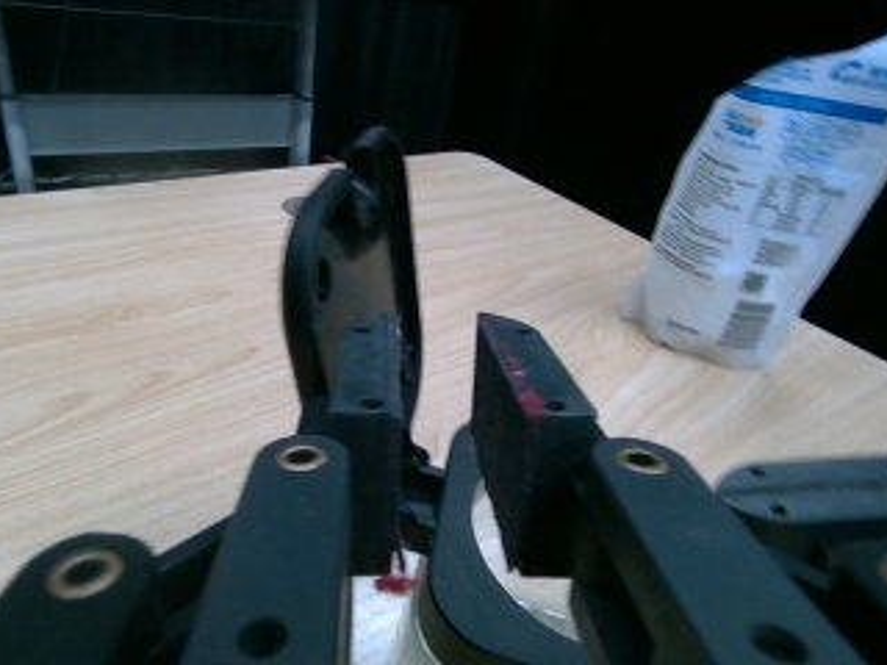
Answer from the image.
Query: gripper aperture needed for the white pouch at pixel 794,151?
Result: approximately 9.5 centimetres
Query: What's the as-the-crow-flies distance from the barcode at pixel 749,320 to the white pouch at pixel 794,151?
Result: approximately 9.7 centimetres
Query: What is the depth value of the white pouch at pixel 794,151?
Result: approximately 30.4 centimetres
